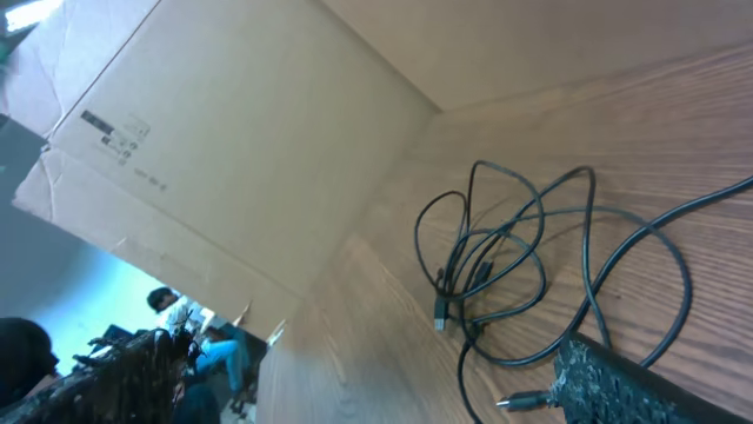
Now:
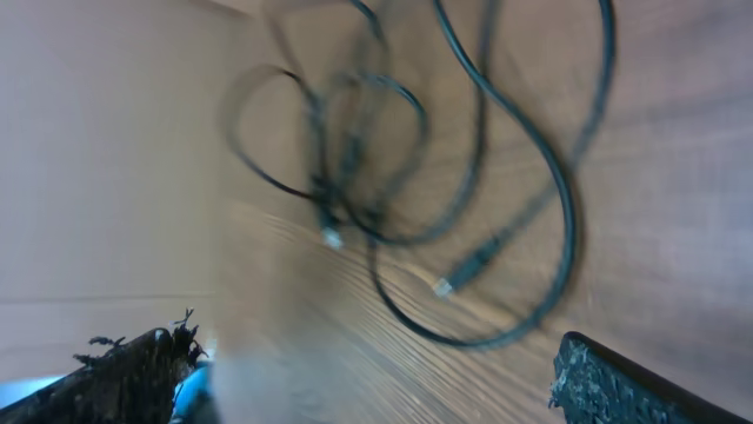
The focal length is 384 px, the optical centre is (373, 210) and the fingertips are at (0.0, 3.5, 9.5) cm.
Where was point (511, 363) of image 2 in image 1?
out of view
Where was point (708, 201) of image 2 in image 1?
out of view
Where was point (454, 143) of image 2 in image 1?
[555, 312]
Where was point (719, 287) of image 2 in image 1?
out of view
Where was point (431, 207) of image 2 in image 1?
[519, 346]
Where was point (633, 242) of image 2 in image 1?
out of view
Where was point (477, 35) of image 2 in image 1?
[603, 265]
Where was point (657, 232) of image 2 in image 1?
out of view
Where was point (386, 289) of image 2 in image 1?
[463, 383]
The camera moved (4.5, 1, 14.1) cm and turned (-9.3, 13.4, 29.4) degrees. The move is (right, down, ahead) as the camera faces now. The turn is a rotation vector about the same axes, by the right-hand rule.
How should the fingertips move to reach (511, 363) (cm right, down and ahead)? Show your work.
Same point in image 1: out of view, so can't triangulate
Estimated depth ≈ 18.7 cm
Right of the camera = (x - centre x) · depth / focal length = (511 - 373) · 18.7 / 384 = 6.7 cm
Down from the camera = (y - centre y) · depth / focal length = (363 - 210) · 18.7 / 384 = 7.5 cm
Offset = (right, down, depth) - fingertips = (6.7, 7.5, 18.7) - (0.0, 3.5, 9.5) = (6.7, 4.0, 9.2) cm
Would the fingertips close on that exact spot? no
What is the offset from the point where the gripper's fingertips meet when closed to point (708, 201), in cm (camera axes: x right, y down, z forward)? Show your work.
Same point in image 1: out of view, so can't triangulate
Estimated depth ≈ 12.6 cm
Right of the camera ≈ 11.2 cm
Down from the camera ≈ -0.3 cm
Offset = (right, down, depth) - fingertips = (11.2, -0.3, 12.6) - (0.0, 3.5, 9.5) = (11.2, -3.8, 3.1) cm
Would the fingertips close on that exact spot? no
